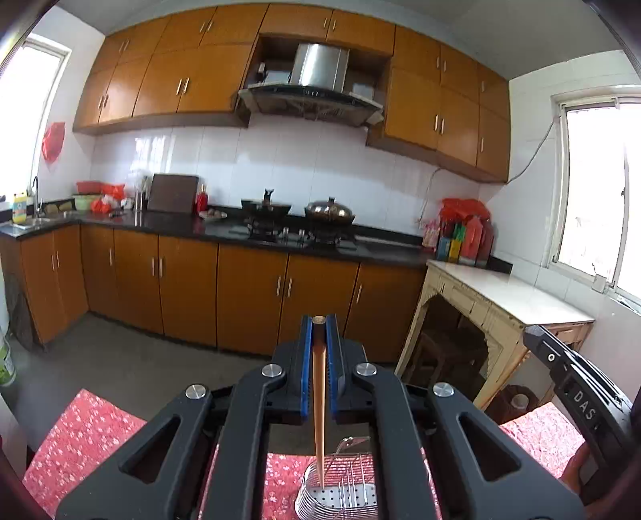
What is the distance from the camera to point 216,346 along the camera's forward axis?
1376 mm

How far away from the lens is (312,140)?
1.645 meters

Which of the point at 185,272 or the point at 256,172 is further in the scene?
the point at 256,172

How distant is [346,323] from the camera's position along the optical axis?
1.395m

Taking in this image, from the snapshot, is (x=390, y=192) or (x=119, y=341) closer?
(x=119, y=341)

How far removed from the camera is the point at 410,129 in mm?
1321

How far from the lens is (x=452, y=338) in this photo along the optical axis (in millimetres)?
1144

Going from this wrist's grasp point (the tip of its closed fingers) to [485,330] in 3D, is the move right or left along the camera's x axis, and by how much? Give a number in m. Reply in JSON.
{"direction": "right", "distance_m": 0.625}

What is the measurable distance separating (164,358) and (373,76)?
2.465 metres

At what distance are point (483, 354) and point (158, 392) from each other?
1.679m

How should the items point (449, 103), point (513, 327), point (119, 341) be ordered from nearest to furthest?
point (513, 327) → point (119, 341) → point (449, 103)

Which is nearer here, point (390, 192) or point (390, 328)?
point (390, 328)

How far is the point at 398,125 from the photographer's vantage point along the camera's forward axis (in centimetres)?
131.0

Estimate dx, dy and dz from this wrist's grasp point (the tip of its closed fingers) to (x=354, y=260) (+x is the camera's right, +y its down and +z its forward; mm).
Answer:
(184, -34, 1166)

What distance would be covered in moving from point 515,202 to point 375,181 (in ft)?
3.693

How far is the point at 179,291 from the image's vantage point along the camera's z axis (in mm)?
1256

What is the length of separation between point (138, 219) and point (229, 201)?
26.88 inches

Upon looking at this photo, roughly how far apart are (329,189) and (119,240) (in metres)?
1.473

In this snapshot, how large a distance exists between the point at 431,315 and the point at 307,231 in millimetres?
928

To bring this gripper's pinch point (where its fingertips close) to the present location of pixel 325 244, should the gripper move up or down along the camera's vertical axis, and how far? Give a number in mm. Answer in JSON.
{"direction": "up", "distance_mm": 121}

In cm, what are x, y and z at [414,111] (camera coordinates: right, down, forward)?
(60.5, -95.4, 129.0)

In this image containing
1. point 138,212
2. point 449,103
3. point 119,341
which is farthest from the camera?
point 138,212

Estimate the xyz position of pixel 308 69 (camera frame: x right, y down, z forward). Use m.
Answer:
(-0.072, -1.202, 1.217)

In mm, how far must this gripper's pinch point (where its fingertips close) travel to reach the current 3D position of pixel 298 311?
1249

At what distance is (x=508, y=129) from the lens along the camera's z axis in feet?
4.418

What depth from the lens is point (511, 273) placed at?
1.408 metres

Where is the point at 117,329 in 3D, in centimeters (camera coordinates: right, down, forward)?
(-140.5, 48.1, 124.5)
